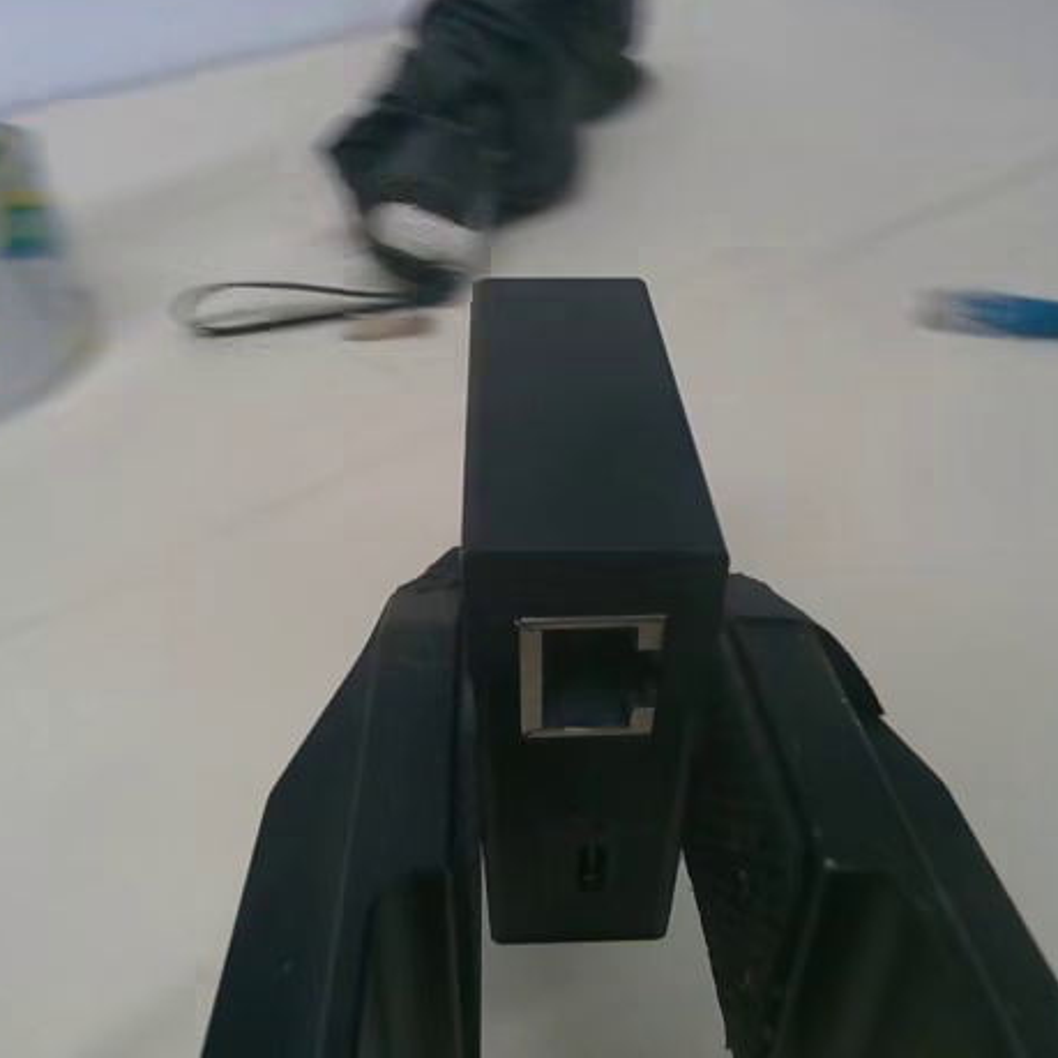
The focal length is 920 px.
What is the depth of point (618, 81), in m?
0.379
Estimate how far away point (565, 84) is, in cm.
31.1
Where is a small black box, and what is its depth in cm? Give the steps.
Pixel: (595, 552)
Edges: (464, 610), (720, 610)
Size in pixels = 720 - 464 = 256 px
True size ≈ 1.9 cm
Depth = focal length * true size / size in pixels = 920 * 1.9 / 256 = 6.8 cm
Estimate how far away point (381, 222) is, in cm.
28.6
